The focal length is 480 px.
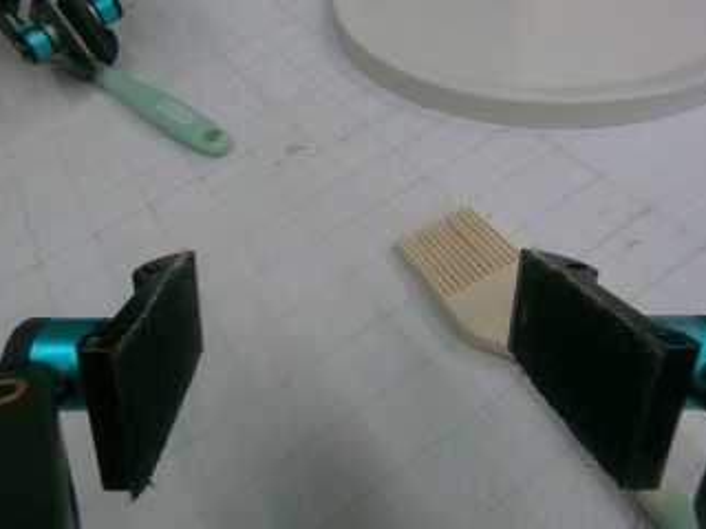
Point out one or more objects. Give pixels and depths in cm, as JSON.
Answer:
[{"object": "cream pastry brush", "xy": [473, 274], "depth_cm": 15.3}]

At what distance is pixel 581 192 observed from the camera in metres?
0.177

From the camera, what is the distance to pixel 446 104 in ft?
0.669

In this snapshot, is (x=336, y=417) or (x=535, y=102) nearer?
(x=336, y=417)

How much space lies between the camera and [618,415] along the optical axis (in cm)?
7.6

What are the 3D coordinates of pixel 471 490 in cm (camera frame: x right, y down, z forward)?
(3.0, 5.8, 12.5)

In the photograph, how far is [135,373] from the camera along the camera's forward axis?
7.0 centimetres

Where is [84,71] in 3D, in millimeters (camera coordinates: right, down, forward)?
(-140, -101, 237)

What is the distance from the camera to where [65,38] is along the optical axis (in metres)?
0.224

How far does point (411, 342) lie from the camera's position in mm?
149

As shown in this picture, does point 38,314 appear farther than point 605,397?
Yes

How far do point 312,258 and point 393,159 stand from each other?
0.183 feet

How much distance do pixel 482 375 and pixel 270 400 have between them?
0.204 ft

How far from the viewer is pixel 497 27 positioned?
0.221 metres

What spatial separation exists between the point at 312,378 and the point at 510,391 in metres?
0.057

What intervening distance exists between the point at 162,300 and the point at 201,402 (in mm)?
70

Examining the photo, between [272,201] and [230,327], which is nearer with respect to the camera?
[230,327]

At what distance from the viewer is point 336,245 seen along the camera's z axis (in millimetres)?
172
